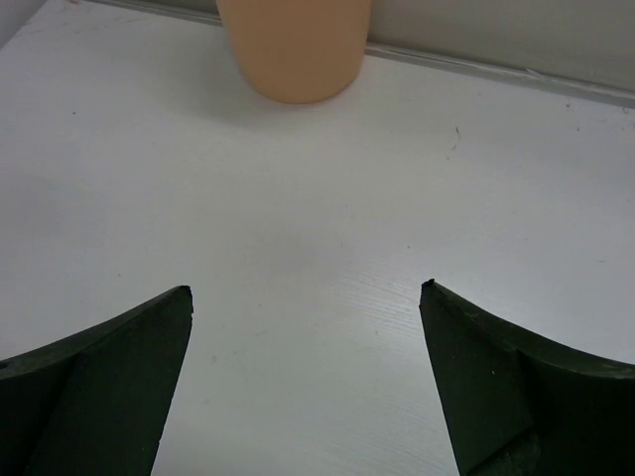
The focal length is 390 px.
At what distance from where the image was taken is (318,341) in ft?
1.524

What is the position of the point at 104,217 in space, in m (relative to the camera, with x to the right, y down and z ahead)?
(-0.304, -0.033, 0.551)

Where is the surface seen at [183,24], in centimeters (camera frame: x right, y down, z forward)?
(-25.0, -39.7, 71.1)

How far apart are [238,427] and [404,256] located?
0.924 ft

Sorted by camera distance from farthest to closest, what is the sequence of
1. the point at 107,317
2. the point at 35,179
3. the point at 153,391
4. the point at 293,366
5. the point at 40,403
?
the point at 35,179, the point at 107,317, the point at 293,366, the point at 153,391, the point at 40,403

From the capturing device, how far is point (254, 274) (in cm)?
50.4

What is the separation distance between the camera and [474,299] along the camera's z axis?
0.475m

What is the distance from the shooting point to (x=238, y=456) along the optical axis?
0.418m

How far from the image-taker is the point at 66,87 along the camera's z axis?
661 mm

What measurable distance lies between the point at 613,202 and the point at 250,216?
0.489m

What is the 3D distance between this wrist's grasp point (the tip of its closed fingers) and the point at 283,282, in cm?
35.2

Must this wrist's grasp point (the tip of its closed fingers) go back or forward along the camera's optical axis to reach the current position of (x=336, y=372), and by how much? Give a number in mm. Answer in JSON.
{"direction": "forward", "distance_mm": 300}

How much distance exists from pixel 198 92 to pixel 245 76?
0.081m

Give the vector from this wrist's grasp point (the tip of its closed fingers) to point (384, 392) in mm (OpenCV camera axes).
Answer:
(78, 150, 289)

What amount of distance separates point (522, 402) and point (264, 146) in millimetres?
554

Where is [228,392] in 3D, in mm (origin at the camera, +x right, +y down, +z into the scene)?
(-104, 173, 446)

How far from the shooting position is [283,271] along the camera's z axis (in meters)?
0.503

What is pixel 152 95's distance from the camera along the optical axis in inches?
25.25

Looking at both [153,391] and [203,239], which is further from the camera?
[203,239]

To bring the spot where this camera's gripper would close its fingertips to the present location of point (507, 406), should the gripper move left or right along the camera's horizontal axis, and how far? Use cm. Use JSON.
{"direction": "right", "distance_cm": 4.4}

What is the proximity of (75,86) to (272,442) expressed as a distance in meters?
0.649

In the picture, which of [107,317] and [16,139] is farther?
[16,139]

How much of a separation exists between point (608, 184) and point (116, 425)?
0.635m

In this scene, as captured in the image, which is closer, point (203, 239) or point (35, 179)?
point (203, 239)

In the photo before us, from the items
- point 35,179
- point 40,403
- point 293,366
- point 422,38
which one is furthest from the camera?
point 422,38

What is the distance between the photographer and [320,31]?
0.487m

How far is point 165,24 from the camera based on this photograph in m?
0.714
